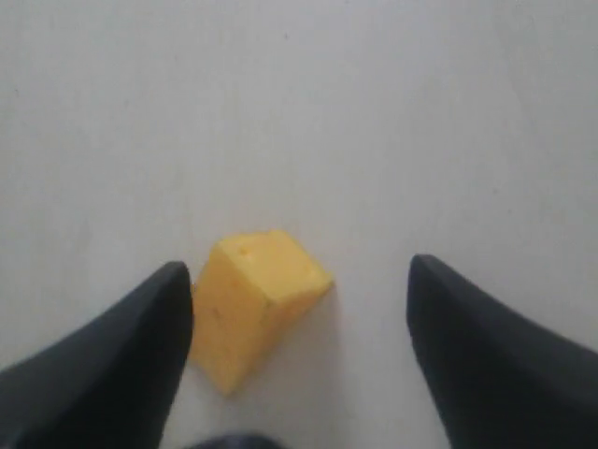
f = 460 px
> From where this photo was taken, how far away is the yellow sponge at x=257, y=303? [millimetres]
155 millimetres
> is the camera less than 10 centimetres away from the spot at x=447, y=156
Nope
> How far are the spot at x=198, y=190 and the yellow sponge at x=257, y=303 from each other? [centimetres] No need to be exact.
9 centimetres
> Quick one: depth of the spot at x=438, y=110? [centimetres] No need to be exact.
21 centimetres
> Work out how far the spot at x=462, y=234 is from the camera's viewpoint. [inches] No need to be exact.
7 inches
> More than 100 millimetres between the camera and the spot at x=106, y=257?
Yep
